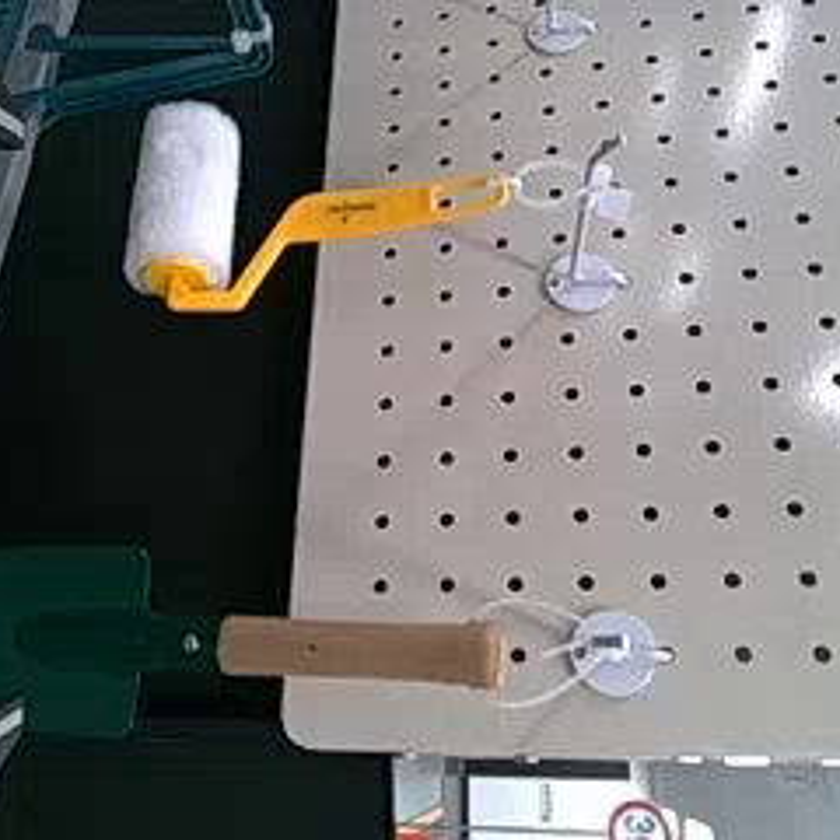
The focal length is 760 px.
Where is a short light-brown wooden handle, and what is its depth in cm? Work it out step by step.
Position in the image: (453, 656)
Opposite edges: (218, 648), (505, 656)
Apparent size = sqrt((505 - 218)^2 + (656 - 648)^2) = 287 px
Real size: about 8.9 cm
Distance = focal length * real size / apparent size = 760 * 8.9 / 287 = 23.6 cm
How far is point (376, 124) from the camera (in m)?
0.44
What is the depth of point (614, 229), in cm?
37.9
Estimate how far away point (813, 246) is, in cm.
35.6
